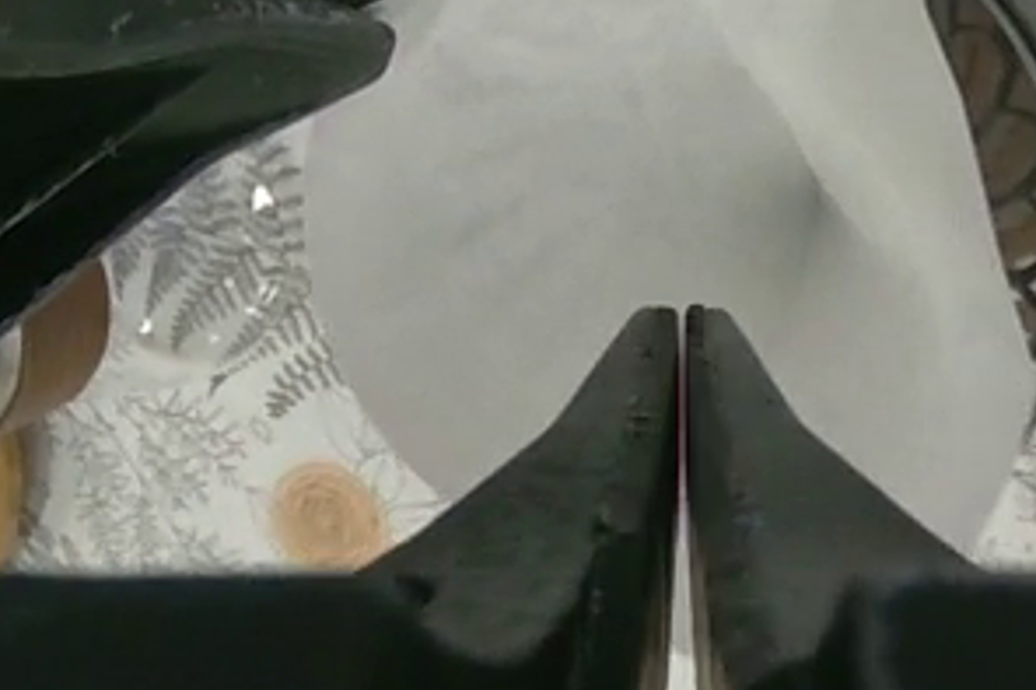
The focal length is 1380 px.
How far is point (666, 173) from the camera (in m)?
0.212
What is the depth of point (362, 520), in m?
0.421
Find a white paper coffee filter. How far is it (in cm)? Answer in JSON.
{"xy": [663, 89], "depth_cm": 20.7}
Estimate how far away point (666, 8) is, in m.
0.201
